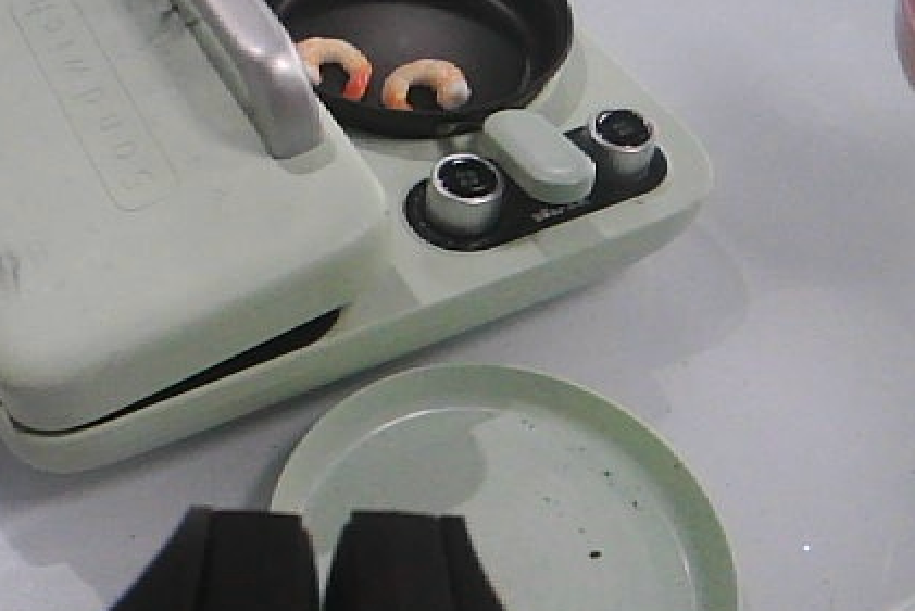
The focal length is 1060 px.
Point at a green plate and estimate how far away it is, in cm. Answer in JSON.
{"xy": [598, 538], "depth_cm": 44.4}
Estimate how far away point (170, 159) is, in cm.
42.0
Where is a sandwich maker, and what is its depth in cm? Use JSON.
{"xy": [140, 238], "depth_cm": 40.1}
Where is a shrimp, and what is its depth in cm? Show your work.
Position in the image: (440, 75)
Edges: (383, 86), (465, 82)
Size in pixels = √((465 - 383)² + (86 - 82)²) = 82 px
Actual size ≈ 4.1 cm
Depth = focal length · actual size / size in pixels = 1060 · 4.1 / 82 = 53.0 cm
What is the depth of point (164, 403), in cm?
41.1
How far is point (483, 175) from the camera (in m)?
0.468
